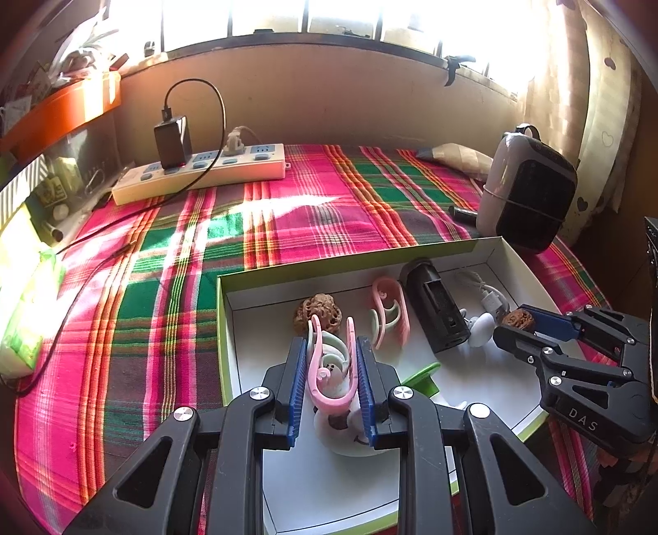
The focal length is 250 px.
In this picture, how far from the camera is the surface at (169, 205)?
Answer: 0.254 meters
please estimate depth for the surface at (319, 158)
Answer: 0.360 meters
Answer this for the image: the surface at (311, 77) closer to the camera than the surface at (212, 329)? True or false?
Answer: false
